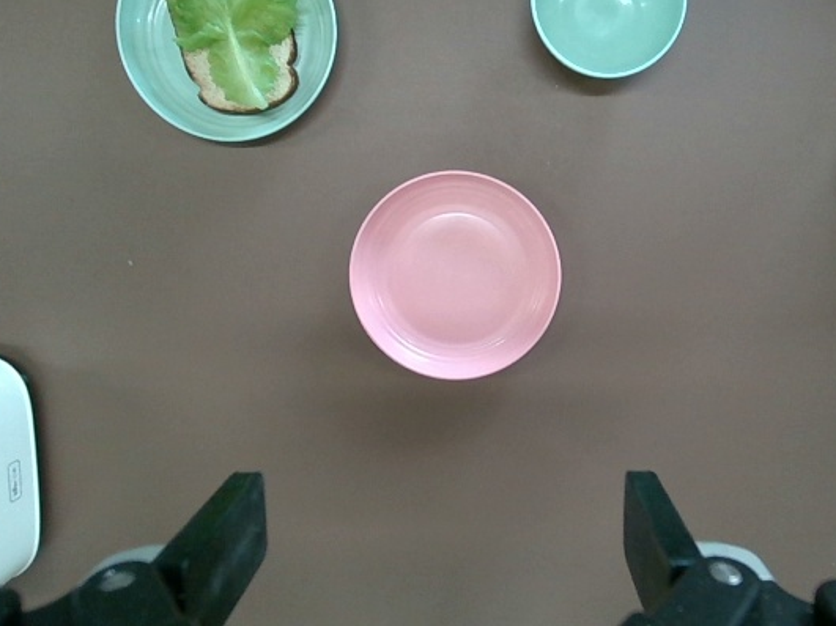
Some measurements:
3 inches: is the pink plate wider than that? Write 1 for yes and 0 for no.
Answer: 1
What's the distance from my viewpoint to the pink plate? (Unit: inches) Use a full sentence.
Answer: The camera is separated from the pink plate by 23.4 inches.
